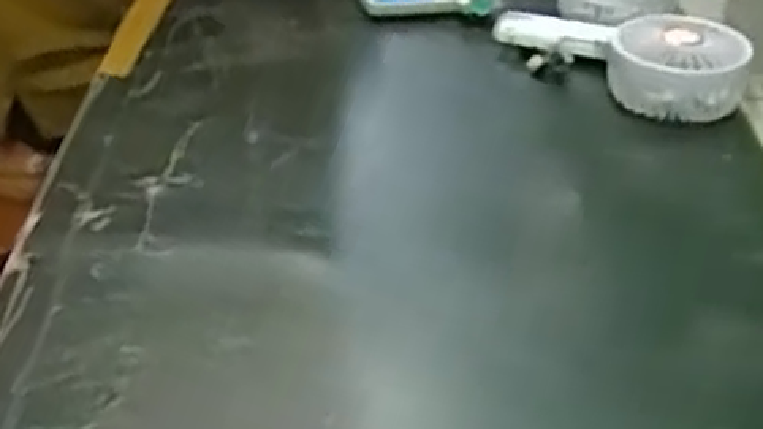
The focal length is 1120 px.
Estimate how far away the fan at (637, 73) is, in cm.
72.2
